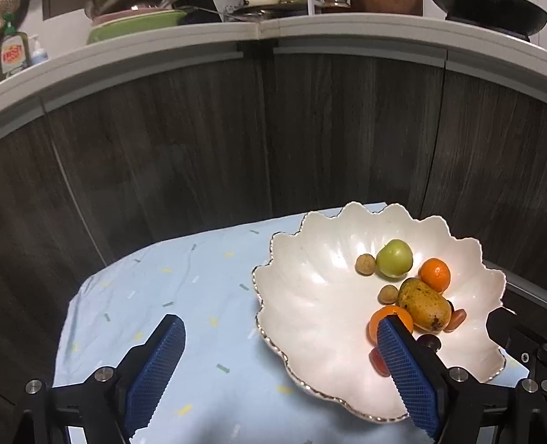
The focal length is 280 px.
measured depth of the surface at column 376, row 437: 182 millimeters
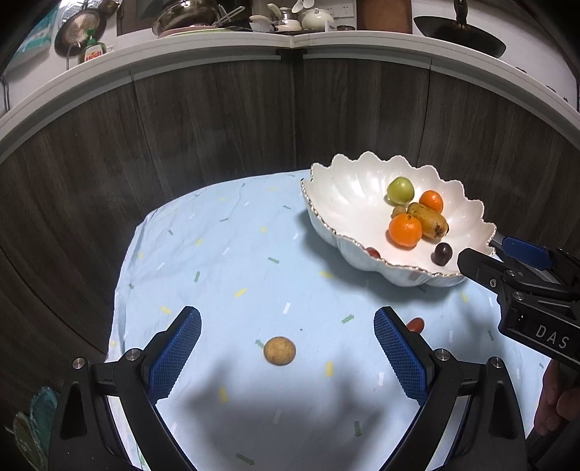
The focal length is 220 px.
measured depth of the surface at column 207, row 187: 423 millimeters
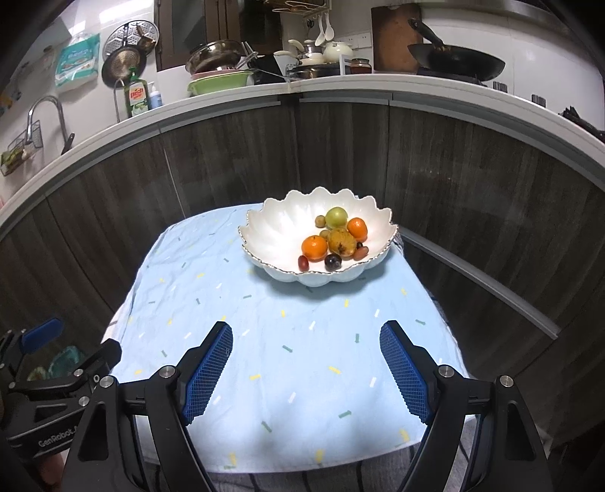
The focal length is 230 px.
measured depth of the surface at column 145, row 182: 513 millimeters
